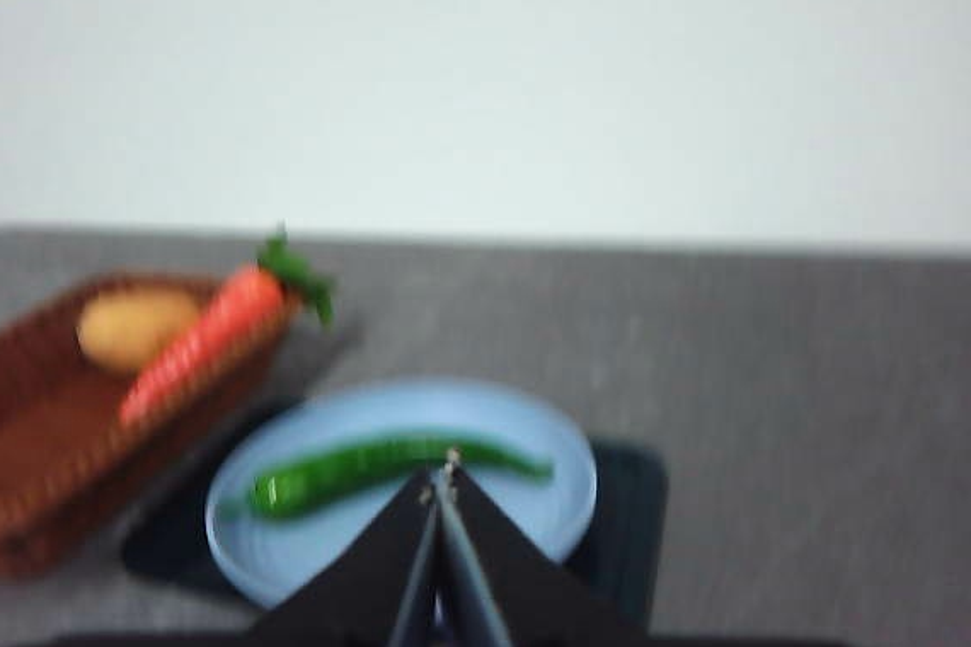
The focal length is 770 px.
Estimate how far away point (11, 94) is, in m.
0.864
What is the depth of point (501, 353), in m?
0.570
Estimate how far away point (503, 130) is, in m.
0.723
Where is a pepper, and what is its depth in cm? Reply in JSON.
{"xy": [377, 465], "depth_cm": 41.3}
